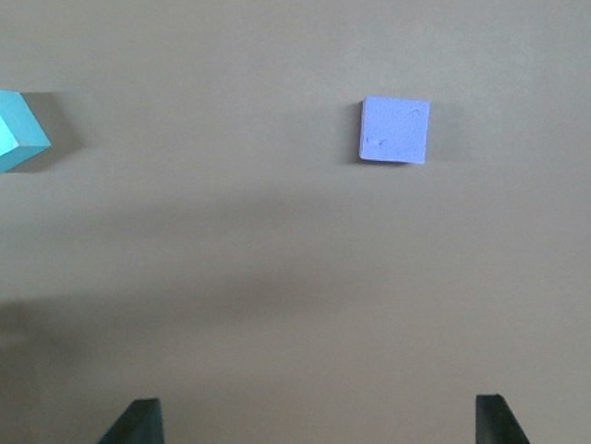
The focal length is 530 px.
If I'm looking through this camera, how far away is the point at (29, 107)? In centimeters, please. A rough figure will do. Around 57 centimeters
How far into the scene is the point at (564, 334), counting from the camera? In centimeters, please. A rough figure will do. Around 57 centimeters
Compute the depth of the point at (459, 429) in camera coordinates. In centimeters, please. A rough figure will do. Around 60 centimeters
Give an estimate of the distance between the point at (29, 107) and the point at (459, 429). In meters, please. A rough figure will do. Around 0.58 meters
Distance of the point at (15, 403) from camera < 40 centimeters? Nope
